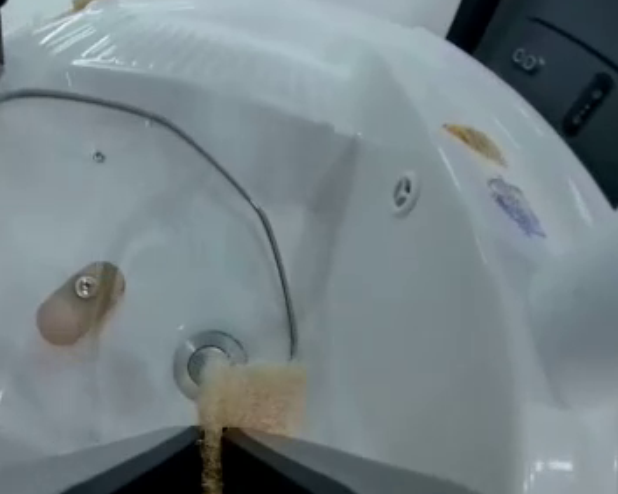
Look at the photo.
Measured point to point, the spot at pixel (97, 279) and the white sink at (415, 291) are 18.0 centimeters apart.
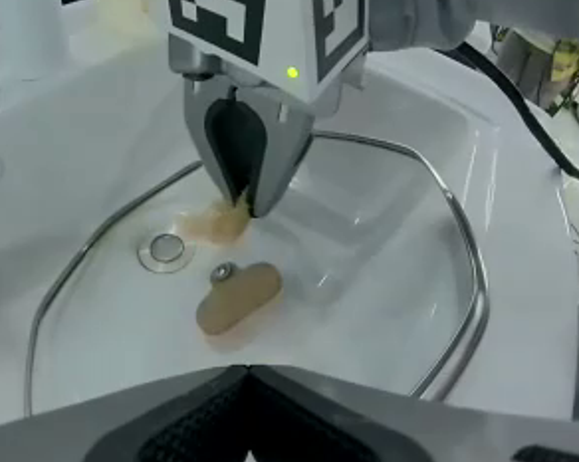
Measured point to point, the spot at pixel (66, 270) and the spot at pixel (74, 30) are 24.0 centimeters apart.
